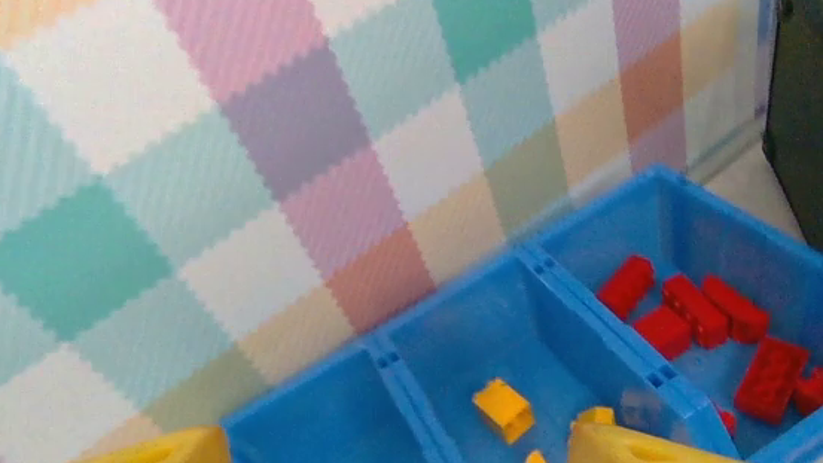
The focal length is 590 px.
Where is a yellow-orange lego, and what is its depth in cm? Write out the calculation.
Pixel: (508, 411)
Edges: (487, 385), (525, 432)
Size in the image = sqrt((525 - 487)^2 + (432 - 385)^2) = 60 px
Physical size: about 5.0 cm
Depth = focal length * physical size / size in the image = 590 * 5.0 / 60 = 49.2 cm
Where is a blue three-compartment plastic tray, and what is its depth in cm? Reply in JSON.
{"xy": [378, 435], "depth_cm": 54.7}
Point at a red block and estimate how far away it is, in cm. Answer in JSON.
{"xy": [768, 383], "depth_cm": 45.0}
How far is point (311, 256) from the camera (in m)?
0.476
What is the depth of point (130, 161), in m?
0.370
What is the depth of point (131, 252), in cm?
39.6
